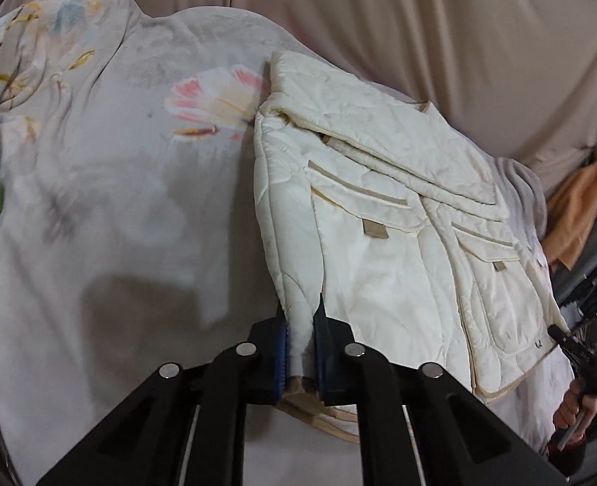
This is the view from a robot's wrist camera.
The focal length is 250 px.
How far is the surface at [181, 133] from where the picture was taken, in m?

0.240

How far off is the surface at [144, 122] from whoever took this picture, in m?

0.228

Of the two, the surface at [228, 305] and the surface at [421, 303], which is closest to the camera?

surface at [228, 305]

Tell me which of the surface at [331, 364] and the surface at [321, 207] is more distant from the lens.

surface at [321, 207]

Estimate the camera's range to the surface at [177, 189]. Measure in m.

0.198

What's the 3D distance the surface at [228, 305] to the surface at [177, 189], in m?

0.111

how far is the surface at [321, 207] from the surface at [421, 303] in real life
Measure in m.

0.124

